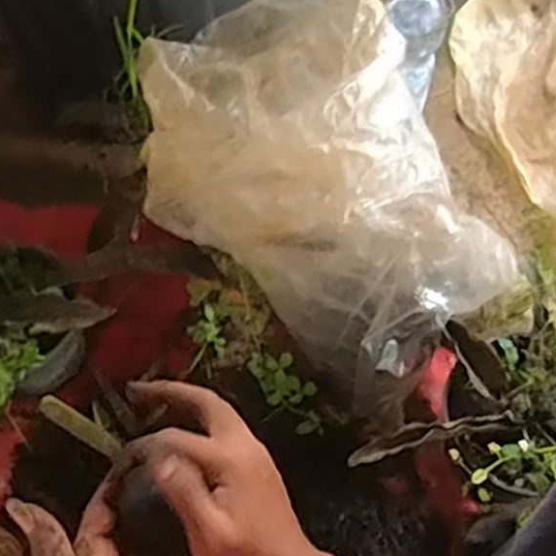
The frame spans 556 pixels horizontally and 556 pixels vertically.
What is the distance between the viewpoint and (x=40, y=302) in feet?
2.091

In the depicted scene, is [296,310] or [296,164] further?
[296,310]

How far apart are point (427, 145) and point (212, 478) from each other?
30.3cm

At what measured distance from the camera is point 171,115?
2.082 ft

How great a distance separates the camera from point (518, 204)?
859 mm

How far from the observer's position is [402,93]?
595 mm

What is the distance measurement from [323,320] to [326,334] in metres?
0.015

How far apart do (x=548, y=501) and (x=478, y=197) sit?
43.4 cm

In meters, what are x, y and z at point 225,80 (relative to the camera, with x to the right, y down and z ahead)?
(-0.045, -0.174, 0.695)

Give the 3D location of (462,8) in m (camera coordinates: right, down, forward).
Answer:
(0.242, -0.351, 1.003)

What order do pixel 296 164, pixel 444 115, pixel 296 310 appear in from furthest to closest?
pixel 444 115
pixel 296 310
pixel 296 164

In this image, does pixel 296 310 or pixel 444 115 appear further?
pixel 444 115

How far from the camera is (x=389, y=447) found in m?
0.622

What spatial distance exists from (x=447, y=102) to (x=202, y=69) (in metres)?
0.377

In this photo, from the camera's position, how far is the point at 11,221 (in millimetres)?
858

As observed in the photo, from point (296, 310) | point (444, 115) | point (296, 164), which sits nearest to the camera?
point (296, 164)

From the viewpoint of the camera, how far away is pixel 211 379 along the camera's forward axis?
30.72 inches

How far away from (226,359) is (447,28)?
0.526 meters

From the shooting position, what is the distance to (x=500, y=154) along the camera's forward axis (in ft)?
2.901

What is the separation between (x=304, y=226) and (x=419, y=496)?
0.291 meters

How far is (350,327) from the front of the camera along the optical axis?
0.670 m

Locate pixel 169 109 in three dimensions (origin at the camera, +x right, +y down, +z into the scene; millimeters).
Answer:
(-87, -135, 635)

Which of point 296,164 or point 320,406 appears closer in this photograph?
point 296,164
